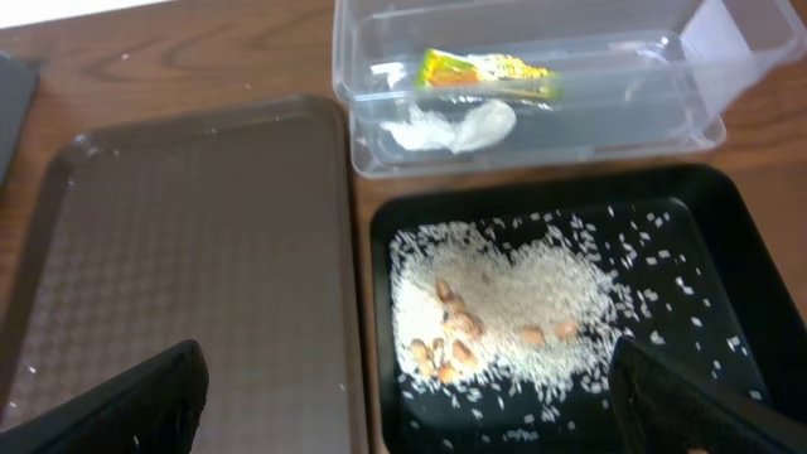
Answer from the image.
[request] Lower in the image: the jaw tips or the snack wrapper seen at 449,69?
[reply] The jaw tips are lower in the image.
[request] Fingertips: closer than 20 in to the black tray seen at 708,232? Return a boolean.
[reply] true
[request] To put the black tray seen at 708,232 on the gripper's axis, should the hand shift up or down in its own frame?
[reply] Go down.
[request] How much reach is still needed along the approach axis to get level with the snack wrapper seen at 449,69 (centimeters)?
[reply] The snack wrapper seen at 449,69 is 34.2 cm ahead.
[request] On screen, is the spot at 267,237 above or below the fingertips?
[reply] The spot at 267,237 appears above the fingertips in the frame.
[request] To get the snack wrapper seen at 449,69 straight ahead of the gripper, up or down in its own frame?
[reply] The gripper should go up.
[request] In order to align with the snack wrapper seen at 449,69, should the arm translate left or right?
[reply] Right, that's it.
